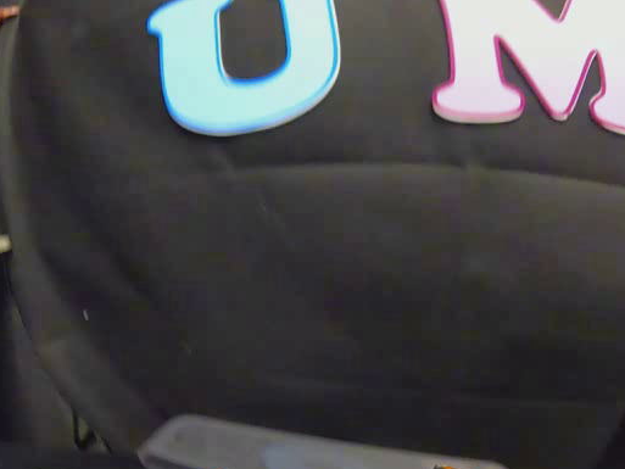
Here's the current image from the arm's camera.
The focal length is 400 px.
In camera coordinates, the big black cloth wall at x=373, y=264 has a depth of fifty-three centimetres.
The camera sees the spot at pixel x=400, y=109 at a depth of forty-eight centimetres.
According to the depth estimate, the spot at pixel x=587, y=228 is forty-three centimetres from the camera.
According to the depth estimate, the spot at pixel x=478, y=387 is fifty-two centimetres from the camera.
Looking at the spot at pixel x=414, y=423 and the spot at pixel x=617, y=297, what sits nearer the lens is the spot at pixel x=617, y=297.
